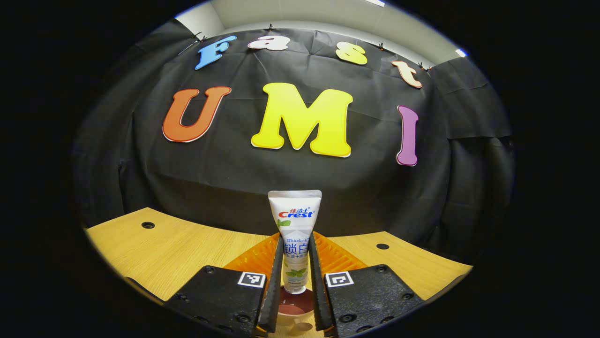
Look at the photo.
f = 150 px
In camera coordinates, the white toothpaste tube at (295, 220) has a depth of 12.1 centimeters.
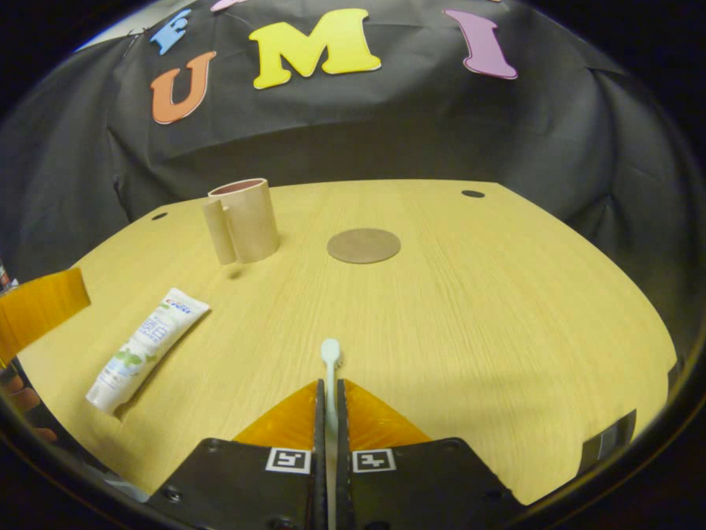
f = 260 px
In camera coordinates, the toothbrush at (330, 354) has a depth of 15.7 centimeters.
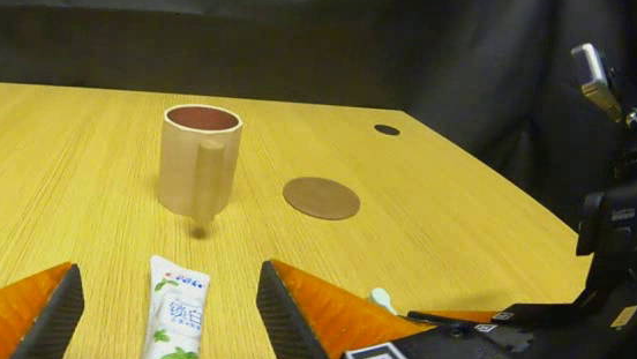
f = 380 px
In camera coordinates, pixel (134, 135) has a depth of 42.9 centimeters.
